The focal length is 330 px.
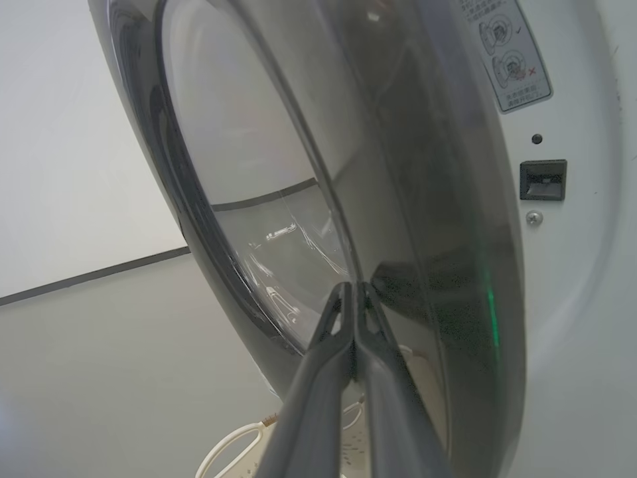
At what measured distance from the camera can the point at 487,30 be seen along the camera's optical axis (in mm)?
130

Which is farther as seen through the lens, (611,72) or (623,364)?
(623,364)

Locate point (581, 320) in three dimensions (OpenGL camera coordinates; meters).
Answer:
(0.126, -0.039, -0.143)

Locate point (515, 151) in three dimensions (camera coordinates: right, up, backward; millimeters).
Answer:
(93, 41, -144)

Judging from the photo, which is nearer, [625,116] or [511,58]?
[625,116]

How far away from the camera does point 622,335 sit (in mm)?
131

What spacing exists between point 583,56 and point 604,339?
12.3 centimetres

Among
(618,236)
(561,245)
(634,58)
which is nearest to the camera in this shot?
(634,58)

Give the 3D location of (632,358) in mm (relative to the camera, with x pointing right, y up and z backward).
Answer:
(143, -55, -131)

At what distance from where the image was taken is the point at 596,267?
0.430 feet

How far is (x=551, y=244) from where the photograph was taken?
0.148 metres

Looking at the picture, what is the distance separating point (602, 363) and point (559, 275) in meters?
0.047

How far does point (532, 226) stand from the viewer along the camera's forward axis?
153 millimetres

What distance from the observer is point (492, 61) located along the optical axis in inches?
5.27

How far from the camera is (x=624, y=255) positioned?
11.8 centimetres

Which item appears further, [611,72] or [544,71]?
[544,71]

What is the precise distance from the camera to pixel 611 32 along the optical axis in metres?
0.094

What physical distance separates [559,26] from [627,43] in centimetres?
2.5

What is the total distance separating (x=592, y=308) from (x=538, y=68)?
10.9cm

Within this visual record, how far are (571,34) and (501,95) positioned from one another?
0.034 metres

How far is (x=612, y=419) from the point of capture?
0.492 feet

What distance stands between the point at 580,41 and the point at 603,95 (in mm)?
21

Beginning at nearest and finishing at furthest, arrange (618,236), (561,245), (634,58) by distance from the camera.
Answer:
(634,58), (618,236), (561,245)
